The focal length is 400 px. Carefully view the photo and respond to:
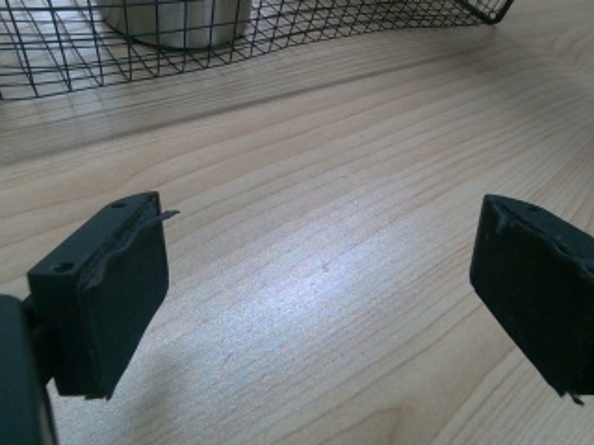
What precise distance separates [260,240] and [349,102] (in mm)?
110

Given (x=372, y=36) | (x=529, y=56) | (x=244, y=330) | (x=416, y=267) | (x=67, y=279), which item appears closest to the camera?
(x=67, y=279)

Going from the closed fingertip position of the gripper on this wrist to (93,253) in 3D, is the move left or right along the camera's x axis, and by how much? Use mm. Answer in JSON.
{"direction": "left", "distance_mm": 41}

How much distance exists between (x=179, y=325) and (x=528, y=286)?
0.103 meters

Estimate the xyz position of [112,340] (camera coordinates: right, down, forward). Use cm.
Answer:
(-3.6, 2.3, 7.7)

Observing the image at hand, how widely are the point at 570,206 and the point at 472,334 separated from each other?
111 millimetres

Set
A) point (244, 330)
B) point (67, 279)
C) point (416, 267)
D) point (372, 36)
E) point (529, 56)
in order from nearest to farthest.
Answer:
point (67, 279) < point (244, 330) < point (416, 267) < point (372, 36) < point (529, 56)

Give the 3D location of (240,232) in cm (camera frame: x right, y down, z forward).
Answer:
(-2.2, 0.4, 16.0)

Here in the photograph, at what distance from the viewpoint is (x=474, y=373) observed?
145 mm

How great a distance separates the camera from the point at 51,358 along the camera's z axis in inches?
2.77

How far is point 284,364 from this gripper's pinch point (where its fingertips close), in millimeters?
58

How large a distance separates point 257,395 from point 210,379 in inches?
0.61

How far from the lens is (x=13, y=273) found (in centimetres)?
13.2

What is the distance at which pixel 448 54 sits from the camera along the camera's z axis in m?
0.288

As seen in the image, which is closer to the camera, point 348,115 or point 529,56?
point 348,115

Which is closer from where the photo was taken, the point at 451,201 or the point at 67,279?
the point at 67,279

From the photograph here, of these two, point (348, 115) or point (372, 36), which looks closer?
point (348, 115)

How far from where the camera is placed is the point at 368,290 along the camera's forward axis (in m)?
0.157

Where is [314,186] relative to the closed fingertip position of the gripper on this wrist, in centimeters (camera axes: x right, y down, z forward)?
(0.4, -1.2, 7.6)

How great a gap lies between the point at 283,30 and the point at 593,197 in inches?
8.24

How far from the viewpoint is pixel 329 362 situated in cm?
13.6

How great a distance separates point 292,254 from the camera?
159mm

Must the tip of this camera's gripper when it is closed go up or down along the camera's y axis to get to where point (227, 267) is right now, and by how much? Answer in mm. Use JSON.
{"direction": "down", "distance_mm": 21}

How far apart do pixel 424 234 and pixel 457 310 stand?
0.120 ft

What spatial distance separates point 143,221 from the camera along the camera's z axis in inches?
3.63

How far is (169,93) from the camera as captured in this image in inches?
7.91

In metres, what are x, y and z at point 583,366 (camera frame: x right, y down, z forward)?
(0.050, 0.025, 0.070)
